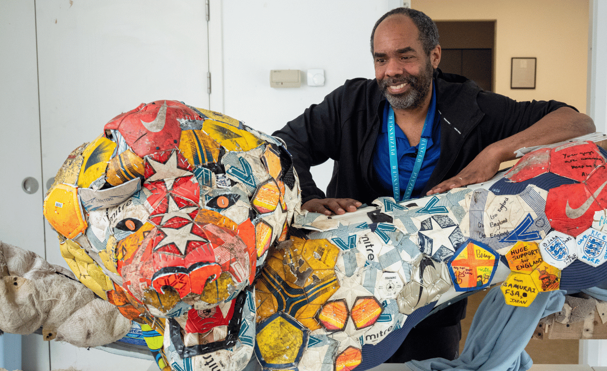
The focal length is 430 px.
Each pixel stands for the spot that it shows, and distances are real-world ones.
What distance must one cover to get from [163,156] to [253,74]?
167cm

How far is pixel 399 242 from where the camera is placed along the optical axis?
767 millimetres

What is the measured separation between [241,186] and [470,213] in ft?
1.44

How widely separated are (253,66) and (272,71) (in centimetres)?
11

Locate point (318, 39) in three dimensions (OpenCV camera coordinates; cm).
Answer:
(8, -73, 212)

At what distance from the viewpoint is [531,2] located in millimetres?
4188

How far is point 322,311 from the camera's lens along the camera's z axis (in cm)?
73

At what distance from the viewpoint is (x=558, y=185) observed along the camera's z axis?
2.57ft

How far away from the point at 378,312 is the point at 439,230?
184 mm

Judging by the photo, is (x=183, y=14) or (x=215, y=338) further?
(x=183, y=14)

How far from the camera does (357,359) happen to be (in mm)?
766

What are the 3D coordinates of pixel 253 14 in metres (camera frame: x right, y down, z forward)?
(-0.25, -0.85, 2.13)

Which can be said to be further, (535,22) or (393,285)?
(535,22)

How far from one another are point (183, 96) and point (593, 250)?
6.27 feet

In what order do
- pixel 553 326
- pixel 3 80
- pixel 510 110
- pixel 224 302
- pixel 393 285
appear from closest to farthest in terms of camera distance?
1. pixel 224 302
2. pixel 393 285
3. pixel 553 326
4. pixel 510 110
5. pixel 3 80

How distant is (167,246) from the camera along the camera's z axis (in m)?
0.50

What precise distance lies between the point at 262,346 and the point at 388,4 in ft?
6.09

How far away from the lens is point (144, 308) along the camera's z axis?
57cm

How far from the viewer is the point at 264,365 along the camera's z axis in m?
0.71

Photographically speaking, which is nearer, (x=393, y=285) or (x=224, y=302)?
(x=224, y=302)

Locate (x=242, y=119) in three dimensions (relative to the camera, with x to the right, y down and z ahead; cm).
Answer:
(-31, -34, 220)

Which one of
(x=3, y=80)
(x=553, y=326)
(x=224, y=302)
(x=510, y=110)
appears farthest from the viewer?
(x=3, y=80)

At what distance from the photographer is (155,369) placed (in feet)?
3.59
